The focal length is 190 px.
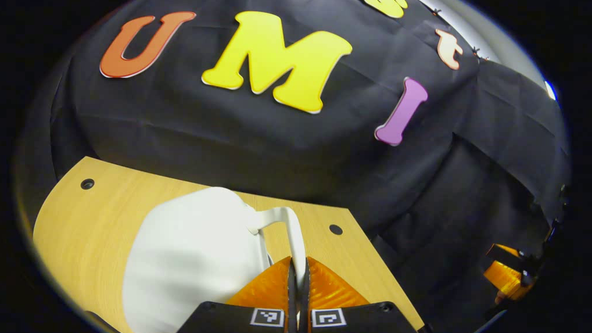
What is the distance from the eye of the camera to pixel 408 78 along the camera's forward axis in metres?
0.501

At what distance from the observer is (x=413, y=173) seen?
70.2 centimetres

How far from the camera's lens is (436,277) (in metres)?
0.567

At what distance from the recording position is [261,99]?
0.449 m

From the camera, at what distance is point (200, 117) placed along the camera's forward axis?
42.7 cm

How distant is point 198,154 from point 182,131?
3.51 inches

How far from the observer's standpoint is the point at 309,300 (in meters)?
0.069

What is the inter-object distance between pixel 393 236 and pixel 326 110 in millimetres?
785

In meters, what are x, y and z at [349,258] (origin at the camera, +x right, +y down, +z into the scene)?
(0.168, 0.327, 0.497)

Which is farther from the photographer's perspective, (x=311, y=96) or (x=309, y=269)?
(x=311, y=96)

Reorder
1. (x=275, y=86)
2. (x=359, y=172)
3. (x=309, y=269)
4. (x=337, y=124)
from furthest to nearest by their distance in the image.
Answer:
(x=359, y=172) → (x=337, y=124) → (x=275, y=86) → (x=309, y=269)

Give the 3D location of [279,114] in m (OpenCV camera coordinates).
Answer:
(-0.046, -0.161, 0.480)

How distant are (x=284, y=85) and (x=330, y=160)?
30.3 cm

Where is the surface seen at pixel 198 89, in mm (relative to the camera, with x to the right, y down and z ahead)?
(-251, -231, 389)

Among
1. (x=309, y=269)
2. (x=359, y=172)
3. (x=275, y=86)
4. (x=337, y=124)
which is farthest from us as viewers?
(x=359, y=172)

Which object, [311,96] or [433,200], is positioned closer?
[311,96]

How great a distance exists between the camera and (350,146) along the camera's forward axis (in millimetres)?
586

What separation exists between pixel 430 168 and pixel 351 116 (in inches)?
21.13

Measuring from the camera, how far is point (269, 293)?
7.6cm

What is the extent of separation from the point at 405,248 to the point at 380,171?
49.8 cm

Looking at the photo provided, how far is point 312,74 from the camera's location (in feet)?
1.437

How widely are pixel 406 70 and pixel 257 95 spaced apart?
528mm
